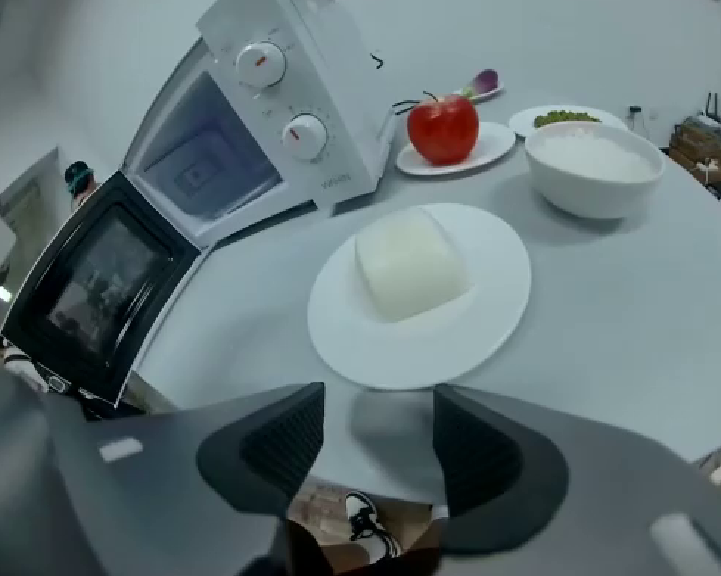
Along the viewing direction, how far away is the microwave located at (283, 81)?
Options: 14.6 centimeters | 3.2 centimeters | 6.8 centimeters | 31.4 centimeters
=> 14.6 centimeters
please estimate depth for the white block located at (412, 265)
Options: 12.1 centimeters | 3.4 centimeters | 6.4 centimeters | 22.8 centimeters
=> 12.1 centimeters
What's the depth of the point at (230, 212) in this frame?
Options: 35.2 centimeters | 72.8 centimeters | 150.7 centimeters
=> 35.2 centimeters
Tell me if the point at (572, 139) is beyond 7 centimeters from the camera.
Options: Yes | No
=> Yes
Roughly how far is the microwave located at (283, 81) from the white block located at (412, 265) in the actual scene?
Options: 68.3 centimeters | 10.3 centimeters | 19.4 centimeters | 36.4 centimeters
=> 19.4 centimeters
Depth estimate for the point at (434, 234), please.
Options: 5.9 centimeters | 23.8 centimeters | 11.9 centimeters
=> 11.9 centimeters
